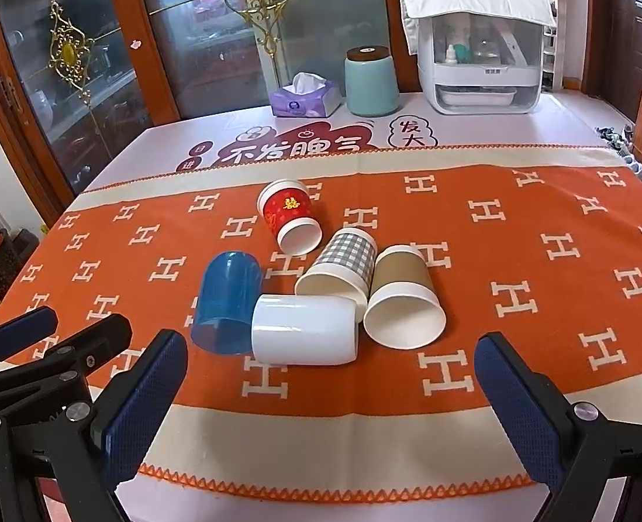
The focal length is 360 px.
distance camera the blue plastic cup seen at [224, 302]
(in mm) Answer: That's 346 millimeters.
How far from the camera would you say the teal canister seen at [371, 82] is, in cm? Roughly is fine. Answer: That's 67 centimeters.
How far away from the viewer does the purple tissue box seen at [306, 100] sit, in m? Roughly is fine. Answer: 0.74 meters from the camera.
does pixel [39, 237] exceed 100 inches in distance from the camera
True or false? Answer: False
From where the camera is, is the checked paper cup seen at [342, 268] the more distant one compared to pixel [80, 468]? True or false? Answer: True
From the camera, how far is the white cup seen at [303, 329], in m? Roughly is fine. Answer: Around 0.32 meters.
